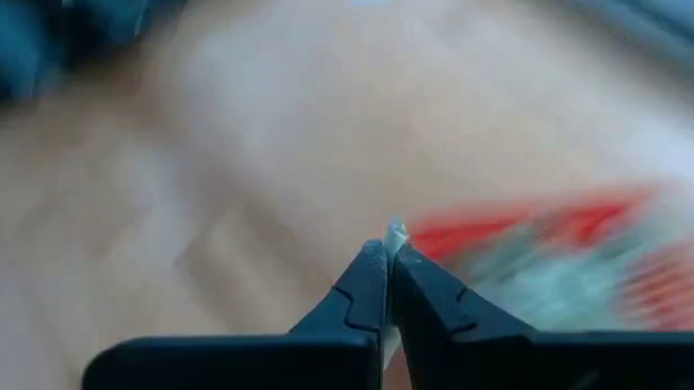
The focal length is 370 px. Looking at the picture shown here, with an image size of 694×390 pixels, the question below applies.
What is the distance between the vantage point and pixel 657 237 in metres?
0.221

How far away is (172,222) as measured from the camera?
10.20 inches

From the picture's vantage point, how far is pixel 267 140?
273mm

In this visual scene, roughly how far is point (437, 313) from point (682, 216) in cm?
25.2

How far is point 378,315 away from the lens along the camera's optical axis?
65 mm

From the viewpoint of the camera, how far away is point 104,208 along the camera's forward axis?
268 mm

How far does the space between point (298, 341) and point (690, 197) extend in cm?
29.5

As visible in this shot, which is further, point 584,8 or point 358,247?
point 584,8

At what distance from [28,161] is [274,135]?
0.635 feet

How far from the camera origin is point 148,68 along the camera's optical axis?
0.306m

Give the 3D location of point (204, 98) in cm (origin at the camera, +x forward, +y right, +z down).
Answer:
(29.0, -11.1, -7.5)

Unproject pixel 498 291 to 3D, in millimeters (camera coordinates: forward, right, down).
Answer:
(206, 86, 55)

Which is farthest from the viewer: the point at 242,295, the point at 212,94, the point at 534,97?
the point at 212,94

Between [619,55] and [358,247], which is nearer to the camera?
[358,247]

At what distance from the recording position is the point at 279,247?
245mm

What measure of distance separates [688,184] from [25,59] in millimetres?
496

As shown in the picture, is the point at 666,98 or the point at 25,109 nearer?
the point at 666,98

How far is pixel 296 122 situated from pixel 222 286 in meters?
0.126

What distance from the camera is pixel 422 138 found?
10.25 inches

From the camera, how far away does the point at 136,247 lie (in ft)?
0.839

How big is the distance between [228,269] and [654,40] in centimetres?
34.9

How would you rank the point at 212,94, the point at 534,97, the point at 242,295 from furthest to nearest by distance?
the point at 212,94 > the point at 534,97 > the point at 242,295

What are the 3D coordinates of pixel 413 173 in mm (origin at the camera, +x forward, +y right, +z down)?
(252, 46, -15)
